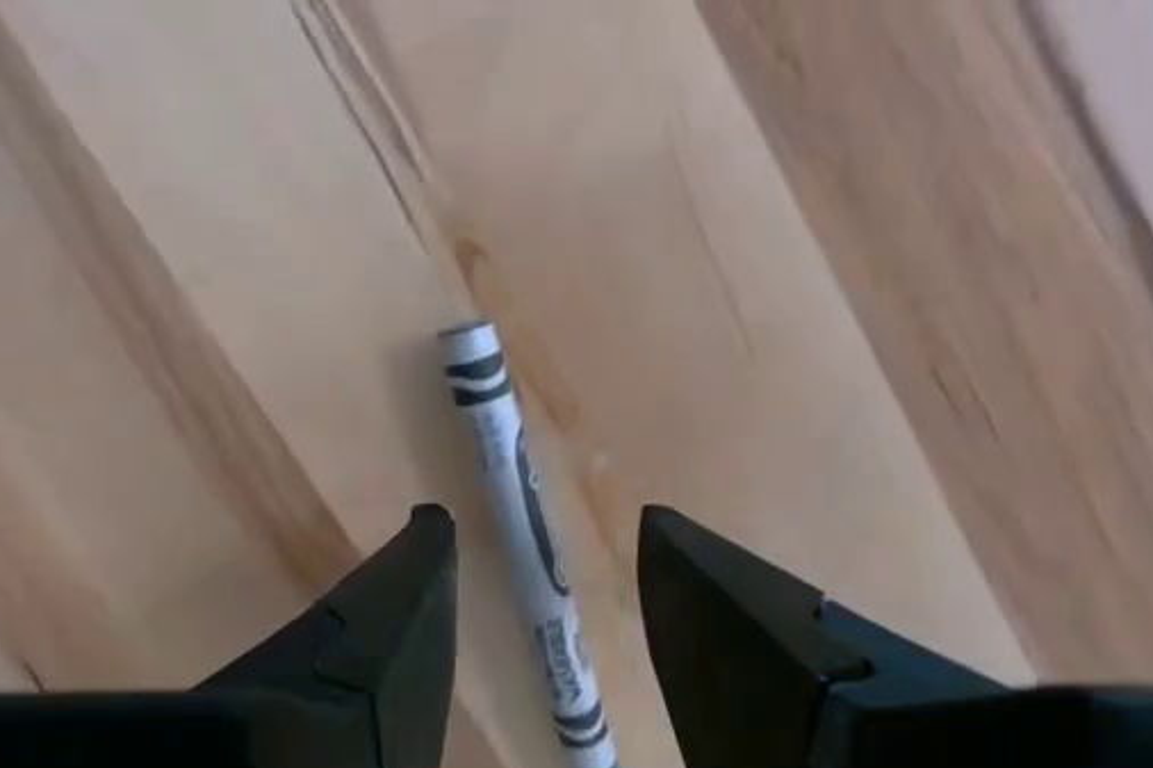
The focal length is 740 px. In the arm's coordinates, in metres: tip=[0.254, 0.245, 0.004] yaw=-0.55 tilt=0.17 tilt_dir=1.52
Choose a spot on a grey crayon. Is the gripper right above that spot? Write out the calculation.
Grey crayon: at (527, 513)
Spot straight below the gripper: (559, 511)
Gap right in the picture: about -0.005 m
Gap up in the picture: about 0.000 m
Picture right, in the arm's axes = (cos(yaw), sin(yaw)) = (cos(-0.55), sin(-0.55)) = (0.853, -0.523)
Picture up, in the arm's axes = (-sin(yaw), cos(yaw)) = (0.523, 0.853)
Move = gap right * picture right + gap up * picture up = -0.005 * (0.853, -0.523) + 0.000 * (0.523, 0.853) = (-0.004, 0.003) m
Target = tip + move = (0.254, 0.245) + (-0.004, 0.003) = (0.250, 0.248) m
Distance to move = sqrt((-0.004)^2 + 0.003^2) = 0.005 m
Lined up (within 0.02 m)? 0.005 < 0.02, so yes
